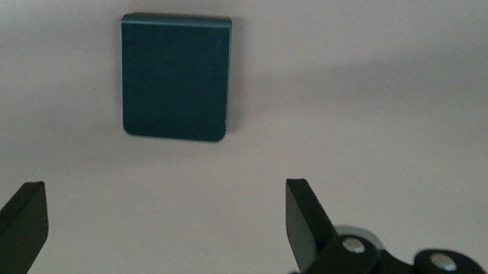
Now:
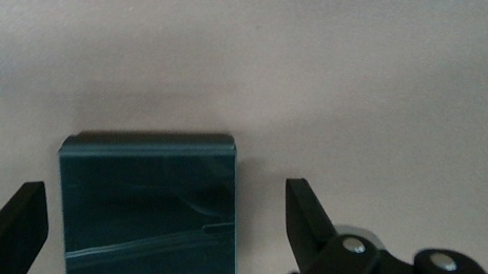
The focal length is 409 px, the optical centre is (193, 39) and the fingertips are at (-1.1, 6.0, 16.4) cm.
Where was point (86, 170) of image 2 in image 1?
[138, 32]
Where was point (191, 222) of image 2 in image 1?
[202, 78]
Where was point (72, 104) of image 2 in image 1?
out of view
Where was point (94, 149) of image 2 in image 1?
[143, 20]
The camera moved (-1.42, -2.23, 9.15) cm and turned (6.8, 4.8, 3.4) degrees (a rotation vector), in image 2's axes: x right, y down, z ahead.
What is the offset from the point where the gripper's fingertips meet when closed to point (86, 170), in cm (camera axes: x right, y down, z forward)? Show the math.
In image 1: (138, 32)
Lens distortion: small
Without the rotation = (138, 32) rotated by (-6.8, -4.8, -3.4) degrees = (103, 85)
Parallax in y = 85 - 170 = -85 px
Pixels from centre = 85 - 39 = 46 px
Depth = (focal length × move down - pixels from centre × move ahead) / parallax = (409 × (-2.23) - 46 × 9.15) / (-85) = (-912.07 - 420.9) / (-85) = -1332.97 / (-85) = 15.7 cm
Right of the camera = (x - centre x) × depth / focal length = (86 - 193) × 15.7 / 409 = -4.1 cm
Down from the camera = (y - centre y) × depth / focal length = (170 - 39) × 15.7 / 409 = 5.0 cm
From the fingertips = (right, down, depth) - fingertips = (-4.1, 5.0, 15.7) - (-1.1, 6.0, 16.4) = (-3.0, -1.0, -0.7) cm
Between the fingers? maybe
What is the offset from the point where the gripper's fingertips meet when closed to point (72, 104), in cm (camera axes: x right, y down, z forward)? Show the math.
In image 1: out of view, so can't triangulate
Depth ≈ 17.1 cm
Right of the camera = (x - centre x) × depth / focal length = (72 - 193) × 17.1 / 409 = -5.1 cm
Down from the camera = (y - centre y) × depth / focal length = (104 - 39) × 17.1 / 409 = 2.7 cm
From the fingertips = (right, down, depth) - fingertips = (-5.1, 2.7, 17.1) - (-1.1, 6.0, 16.4) = (-4.0, -3.3, 0.7) cm
Between the fingers? no
